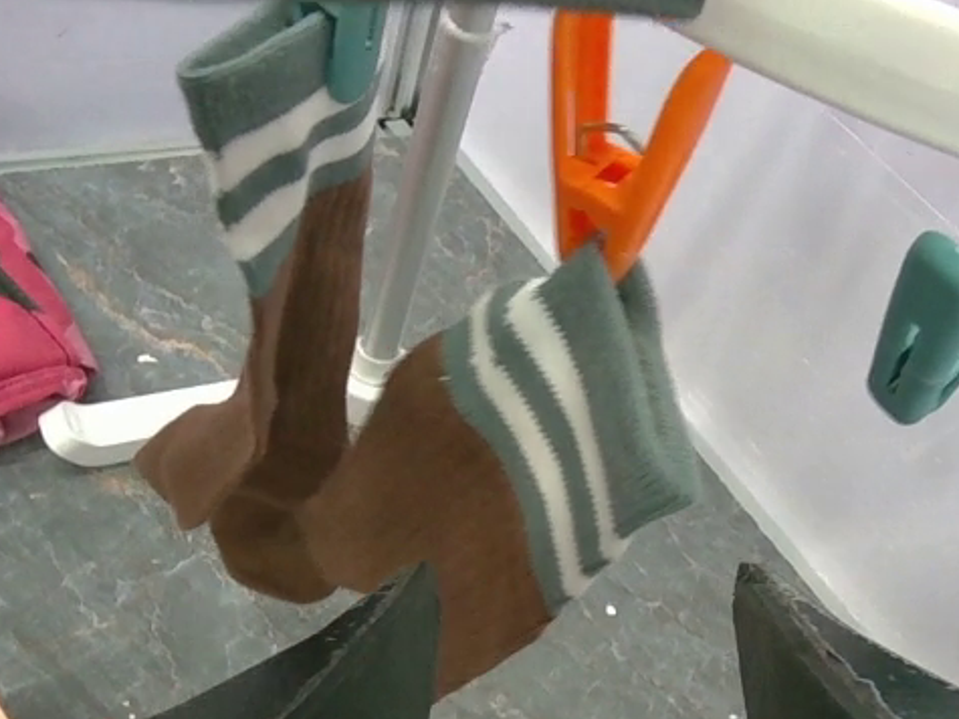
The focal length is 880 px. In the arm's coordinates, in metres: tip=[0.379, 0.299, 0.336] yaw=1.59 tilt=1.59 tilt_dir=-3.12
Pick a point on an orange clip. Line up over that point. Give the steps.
Orange clip: pixel (612, 156)
Where the gripper would land: below the image
Error right in the image ≈ -0.012 m
Error up in the image ≈ 0.061 m
Image right, in the arm's axes = (cos(yaw), sin(yaw)) = (cos(1.59), sin(1.59)) = (-0.019, 1.000)
Image up, in the arm's axes = (-sin(yaw), cos(yaw)) = (-1.000, -0.019)
Move = error right × image right + error up × image up = -0.012 × (-0.019, 1.000) + 0.061 × (-1.000, -0.019) = (-0.061, -0.013) m
New position = tip + move = (0.379, 0.299) + (-0.061, -0.013) = (0.318, 0.286) m
Length of the move = √((-0.061)² + (-0.013)²) = 0.062 m
Lined up before moving (within 0.02 m)? 0.062 ≥ 0.02, so no
